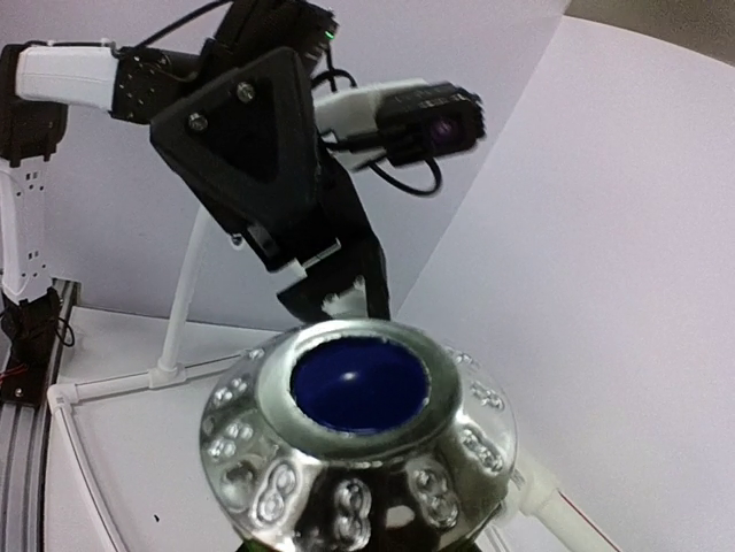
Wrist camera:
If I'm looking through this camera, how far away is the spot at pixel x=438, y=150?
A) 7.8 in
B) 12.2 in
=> A
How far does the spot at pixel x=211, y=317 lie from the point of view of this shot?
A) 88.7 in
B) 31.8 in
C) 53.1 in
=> B
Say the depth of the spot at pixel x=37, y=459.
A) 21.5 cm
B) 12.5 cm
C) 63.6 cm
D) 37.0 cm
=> D
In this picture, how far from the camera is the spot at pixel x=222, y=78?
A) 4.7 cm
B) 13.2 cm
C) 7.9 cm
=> B
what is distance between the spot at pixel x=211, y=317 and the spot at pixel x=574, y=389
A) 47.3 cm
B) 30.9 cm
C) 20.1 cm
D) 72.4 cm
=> D
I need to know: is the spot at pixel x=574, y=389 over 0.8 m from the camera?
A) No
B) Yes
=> A
